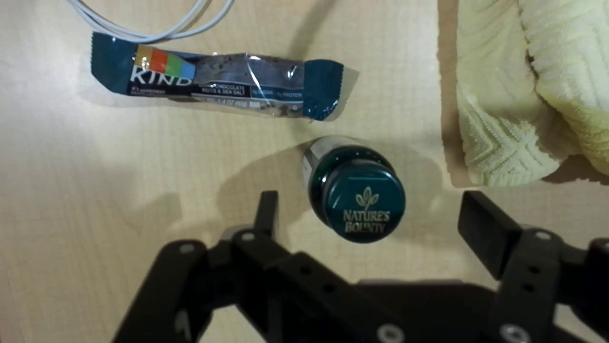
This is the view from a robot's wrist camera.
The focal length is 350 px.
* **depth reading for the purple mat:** No purple mat visible
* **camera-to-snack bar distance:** 23 centimeters
